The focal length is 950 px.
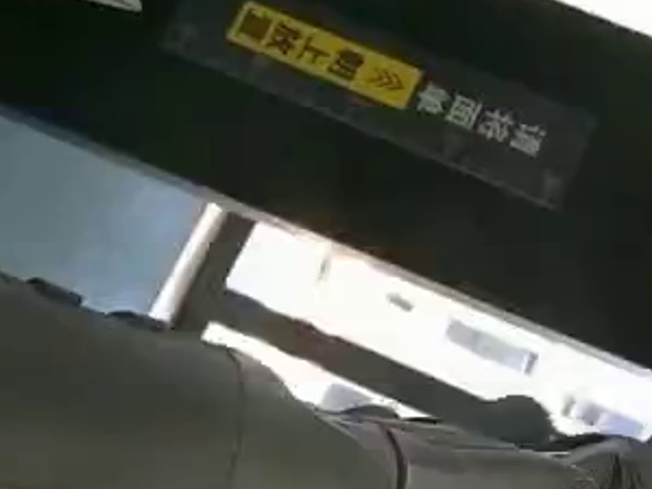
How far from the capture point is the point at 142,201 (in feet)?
2.55

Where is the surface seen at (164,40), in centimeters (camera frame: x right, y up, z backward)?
(-7.2, 9.5, -45.8)

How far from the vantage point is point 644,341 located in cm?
38.6

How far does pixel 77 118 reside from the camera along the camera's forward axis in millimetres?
460

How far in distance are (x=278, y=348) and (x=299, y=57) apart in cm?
224.9

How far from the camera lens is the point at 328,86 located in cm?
43.7

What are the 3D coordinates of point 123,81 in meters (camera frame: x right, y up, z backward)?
(-0.090, 0.076, -0.458)

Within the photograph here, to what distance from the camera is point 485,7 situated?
0.43 metres

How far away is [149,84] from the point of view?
1.494ft

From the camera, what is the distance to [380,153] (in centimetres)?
42.6

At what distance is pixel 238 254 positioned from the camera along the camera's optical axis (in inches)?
108.02

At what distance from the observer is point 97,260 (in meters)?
0.75

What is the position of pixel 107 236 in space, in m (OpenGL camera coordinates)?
(-0.154, 0.007, -0.745)
